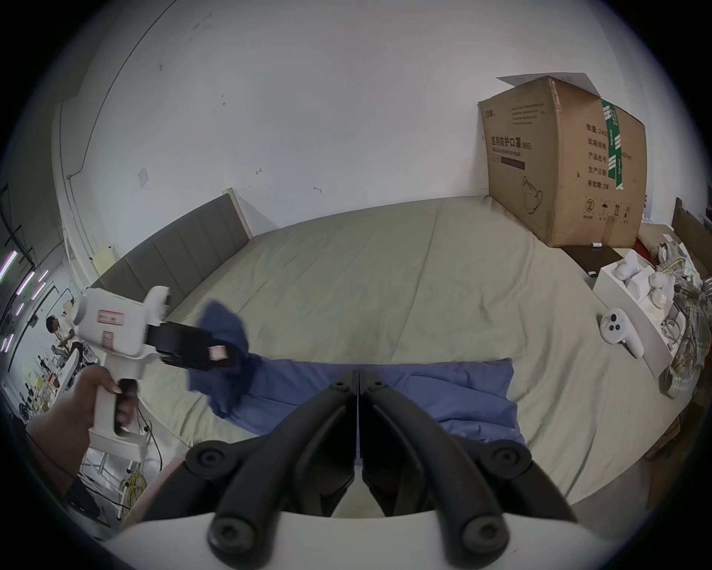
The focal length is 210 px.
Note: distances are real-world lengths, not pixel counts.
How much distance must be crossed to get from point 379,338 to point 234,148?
1.372m

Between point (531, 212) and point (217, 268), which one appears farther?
point (217, 268)

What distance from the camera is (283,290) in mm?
589

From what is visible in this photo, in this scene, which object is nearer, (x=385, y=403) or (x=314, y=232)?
(x=385, y=403)

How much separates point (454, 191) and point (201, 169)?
165.2 centimetres

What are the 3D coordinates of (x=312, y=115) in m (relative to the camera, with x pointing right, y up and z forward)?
(-0.219, 0.866, 0.830)

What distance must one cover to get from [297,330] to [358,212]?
807 millimetres

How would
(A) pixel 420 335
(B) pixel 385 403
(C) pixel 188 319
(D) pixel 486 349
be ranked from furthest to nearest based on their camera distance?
(C) pixel 188 319
(A) pixel 420 335
(D) pixel 486 349
(B) pixel 385 403

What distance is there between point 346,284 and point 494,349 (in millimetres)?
364

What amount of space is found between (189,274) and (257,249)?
38.6cm

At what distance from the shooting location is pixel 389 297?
0.451 meters

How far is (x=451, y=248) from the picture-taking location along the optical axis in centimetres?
55.0

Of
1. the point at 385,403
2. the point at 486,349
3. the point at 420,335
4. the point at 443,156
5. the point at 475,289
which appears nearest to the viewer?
the point at 385,403

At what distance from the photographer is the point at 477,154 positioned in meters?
0.802

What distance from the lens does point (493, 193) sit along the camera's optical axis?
33.01 inches

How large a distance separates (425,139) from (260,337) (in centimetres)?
106.1

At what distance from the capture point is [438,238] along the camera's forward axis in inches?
24.02

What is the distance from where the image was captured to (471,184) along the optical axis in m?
0.899

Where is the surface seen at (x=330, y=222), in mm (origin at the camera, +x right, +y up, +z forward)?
(-129, 323, 1037)

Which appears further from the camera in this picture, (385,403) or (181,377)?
(181,377)

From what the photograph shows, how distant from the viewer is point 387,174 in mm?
971

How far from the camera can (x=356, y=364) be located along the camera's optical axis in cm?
33.1

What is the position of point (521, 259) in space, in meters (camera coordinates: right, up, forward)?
(0.430, 0.067, 0.432)
